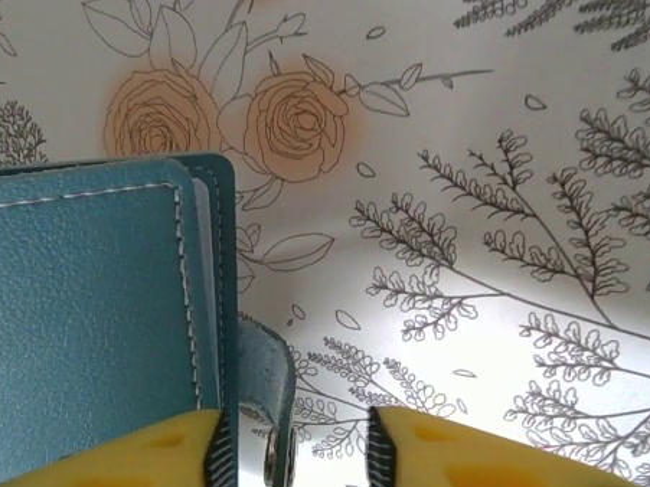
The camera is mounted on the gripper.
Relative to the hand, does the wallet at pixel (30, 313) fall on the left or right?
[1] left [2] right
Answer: 1
